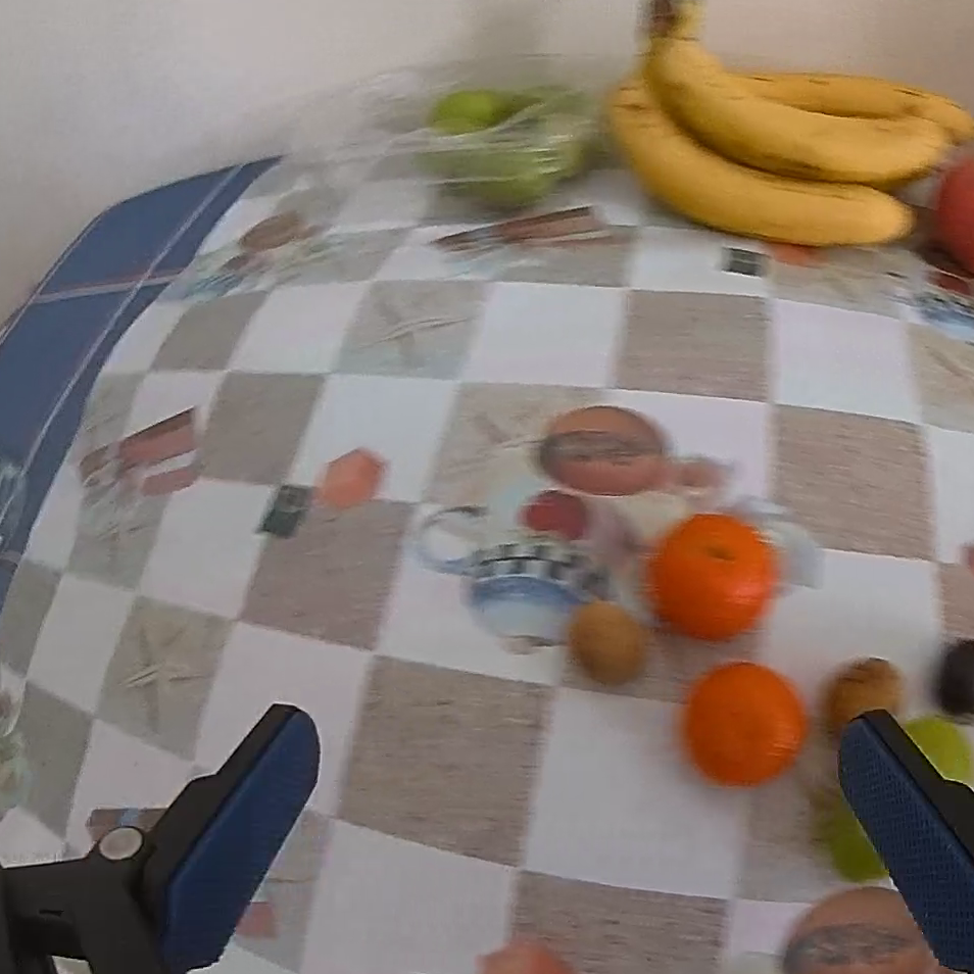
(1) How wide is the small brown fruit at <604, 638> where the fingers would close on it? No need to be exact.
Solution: About 1 inch
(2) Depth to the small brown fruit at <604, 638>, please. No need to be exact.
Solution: About 7 inches
